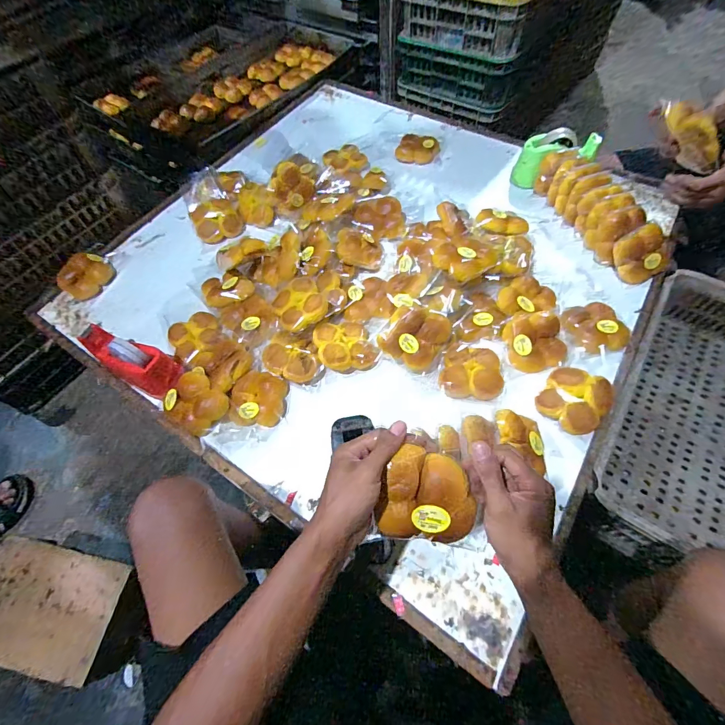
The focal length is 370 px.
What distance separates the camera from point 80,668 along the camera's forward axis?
62.0 cm

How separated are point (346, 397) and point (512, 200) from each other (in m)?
0.68

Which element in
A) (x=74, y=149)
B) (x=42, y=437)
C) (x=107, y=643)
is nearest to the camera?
(x=107, y=643)

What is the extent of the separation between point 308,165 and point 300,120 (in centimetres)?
29.7

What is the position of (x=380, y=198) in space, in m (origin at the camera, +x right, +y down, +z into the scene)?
(0.044, -0.399, 0.907)

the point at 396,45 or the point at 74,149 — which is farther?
the point at 396,45

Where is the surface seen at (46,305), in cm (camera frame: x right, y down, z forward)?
(-74.1, -13.5, 87.7)

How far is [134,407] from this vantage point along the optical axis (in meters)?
0.98

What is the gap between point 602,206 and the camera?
31.92 inches

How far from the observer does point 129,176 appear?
3.388 ft

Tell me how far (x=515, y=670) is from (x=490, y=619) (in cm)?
5.8

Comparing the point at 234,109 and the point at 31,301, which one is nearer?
the point at 31,301

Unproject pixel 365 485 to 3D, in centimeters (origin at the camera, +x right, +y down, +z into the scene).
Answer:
(0.3, 12.3, 37.4)

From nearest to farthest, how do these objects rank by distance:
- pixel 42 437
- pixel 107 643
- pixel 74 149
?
pixel 107 643, pixel 74 149, pixel 42 437

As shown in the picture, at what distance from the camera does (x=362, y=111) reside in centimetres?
118.9

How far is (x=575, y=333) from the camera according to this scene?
2.431 ft

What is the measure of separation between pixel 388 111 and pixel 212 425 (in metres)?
1.10

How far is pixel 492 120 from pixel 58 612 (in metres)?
1.65

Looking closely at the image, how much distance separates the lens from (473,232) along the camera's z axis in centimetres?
83.0

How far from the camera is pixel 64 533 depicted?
87.0 centimetres

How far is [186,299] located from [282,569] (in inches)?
27.55

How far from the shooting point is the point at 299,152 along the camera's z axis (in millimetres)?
1069
